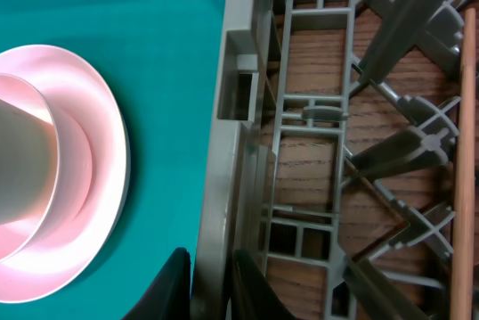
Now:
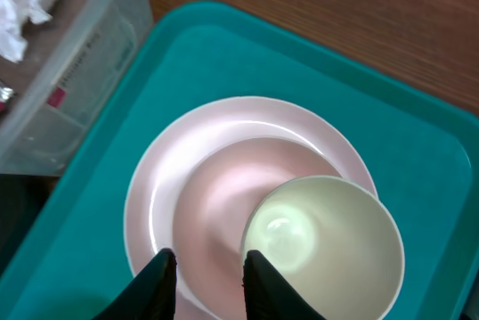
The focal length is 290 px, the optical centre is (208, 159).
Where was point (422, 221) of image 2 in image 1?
[193, 96]
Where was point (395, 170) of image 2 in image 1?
[156, 59]
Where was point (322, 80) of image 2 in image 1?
[74, 13]
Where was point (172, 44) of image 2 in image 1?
out of view
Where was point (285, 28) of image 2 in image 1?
out of view
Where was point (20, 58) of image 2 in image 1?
out of view
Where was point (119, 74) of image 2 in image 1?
out of view
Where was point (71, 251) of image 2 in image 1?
out of view
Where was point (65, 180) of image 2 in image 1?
out of view
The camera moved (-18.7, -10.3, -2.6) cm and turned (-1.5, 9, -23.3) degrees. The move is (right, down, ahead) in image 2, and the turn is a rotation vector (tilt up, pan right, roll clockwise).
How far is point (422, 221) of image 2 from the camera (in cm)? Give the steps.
Match in image 1: (193, 96)
Lens distortion: small
Without the rotation = (193, 96) rotated by (1.5, -9, 23.3) degrees = (176, 77)
Disparity in x = 176 - 422 = -246 px
Pixels from centre = 176 - 208 = -32 px
Depth = (focal length * move right - pixels from centre * move ahead) / disparity = (290 * (-18.7) - (-32) * (-2.6)) / (-246) = (-5423 - 83.2) / (-246) = -5506.2 / (-246) = 22.4 cm
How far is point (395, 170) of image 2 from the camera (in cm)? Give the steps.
Match in image 1: (156, 59)
Lens distortion: small
Without the rotation = (156, 59) rotated by (1.5, -9, 23.3) degrees = (156, 25)
Disparity in x = 156 - 395 = -239 px
Pixels from centre = 156 - 208 = -52 px
Depth = (focal length * move right - pixels from centre * move ahead) / disparity = (290 * (-18.7) - (-52) * (-2.6)) / (-239) = (-5423 - 135.2) / (-239) = -5558.2 / (-239) = 23.3 cm
